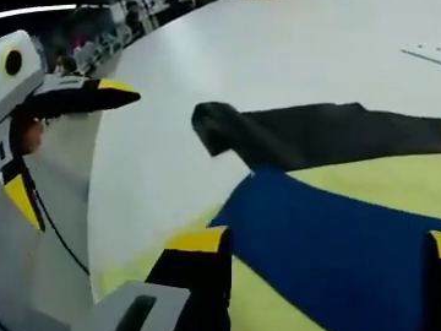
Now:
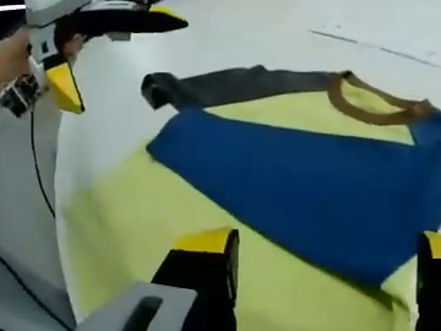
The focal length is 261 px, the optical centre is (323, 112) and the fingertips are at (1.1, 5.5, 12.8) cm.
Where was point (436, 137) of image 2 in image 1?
out of view
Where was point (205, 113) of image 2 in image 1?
[290, 179]
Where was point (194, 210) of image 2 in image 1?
[287, 323]
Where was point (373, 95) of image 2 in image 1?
out of view
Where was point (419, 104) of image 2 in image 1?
out of view
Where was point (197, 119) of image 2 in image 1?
[281, 188]
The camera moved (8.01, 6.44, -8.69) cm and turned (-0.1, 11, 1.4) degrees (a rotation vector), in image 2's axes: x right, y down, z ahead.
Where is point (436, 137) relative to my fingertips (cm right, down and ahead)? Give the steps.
Match in image 1: out of view, so can't triangulate
Depth ≈ 24.9 cm
Right of the camera ≈ 11.6 cm
Down from the camera ≈ 2.6 cm
From the fingertips = (right, down, depth) − fingertips = (11.6, 2.6, 24.9) − (1.1, 5.5, 12.8) = (10.5, -2.9, 12.1) cm
Between the fingers? no
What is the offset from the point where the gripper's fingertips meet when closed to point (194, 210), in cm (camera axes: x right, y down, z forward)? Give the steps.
Match in image 1: (287, 323)
Lens distortion: too large to triangulate
Depth ≈ 21.0 cm
Right of the camera ≈ -12.1 cm
Down from the camera ≈ 9.1 cm
From the fingertips = (right, down, depth) − fingertips = (-12.1, 9.1, 21.0) − (1.1, 5.5, 12.8) = (-13.2, 3.6, 8.2) cm
Between the fingers? no
